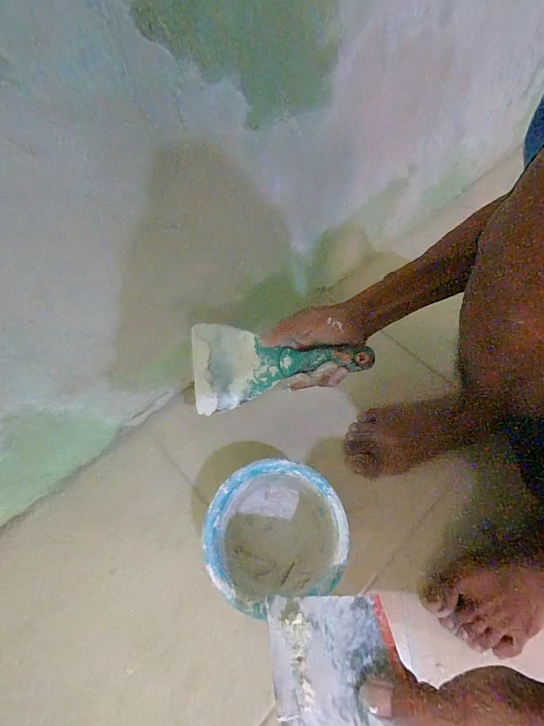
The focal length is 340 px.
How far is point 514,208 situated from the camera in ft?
0.985

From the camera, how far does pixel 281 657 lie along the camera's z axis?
0.716ft

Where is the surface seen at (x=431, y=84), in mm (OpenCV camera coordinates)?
(221, -387, 465)

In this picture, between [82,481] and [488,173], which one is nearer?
[82,481]

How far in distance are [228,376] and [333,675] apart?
25.7 centimetres

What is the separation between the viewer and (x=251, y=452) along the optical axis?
0.508 m

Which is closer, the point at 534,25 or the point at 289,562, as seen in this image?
the point at 289,562

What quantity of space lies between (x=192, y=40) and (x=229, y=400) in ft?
0.973

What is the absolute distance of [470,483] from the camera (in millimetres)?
430

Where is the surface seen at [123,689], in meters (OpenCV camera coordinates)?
(-0.172, 0.378, 0.388)

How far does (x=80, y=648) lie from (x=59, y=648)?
25mm

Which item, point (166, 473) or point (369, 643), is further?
point (166, 473)

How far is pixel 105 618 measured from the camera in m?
0.416

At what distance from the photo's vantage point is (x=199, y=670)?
1.291 ft

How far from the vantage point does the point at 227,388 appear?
36.5 centimetres

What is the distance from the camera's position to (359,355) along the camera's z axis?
38.0 centimetres

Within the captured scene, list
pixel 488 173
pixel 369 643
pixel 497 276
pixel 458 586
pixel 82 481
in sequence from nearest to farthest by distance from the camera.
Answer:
1. pixel 369 643
2. pixel 497 276
3. pixel 458 586
4. pixel 82 481
5. pixel 488 173

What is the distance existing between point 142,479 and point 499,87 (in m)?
0.850

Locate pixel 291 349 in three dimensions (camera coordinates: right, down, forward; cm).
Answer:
(2.2, -1.6, 37.8)

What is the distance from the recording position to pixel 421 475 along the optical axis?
1.500 feet

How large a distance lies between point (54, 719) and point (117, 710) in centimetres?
7.0

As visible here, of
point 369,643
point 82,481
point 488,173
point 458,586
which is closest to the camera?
point 369,643

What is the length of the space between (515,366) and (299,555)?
0.345 m
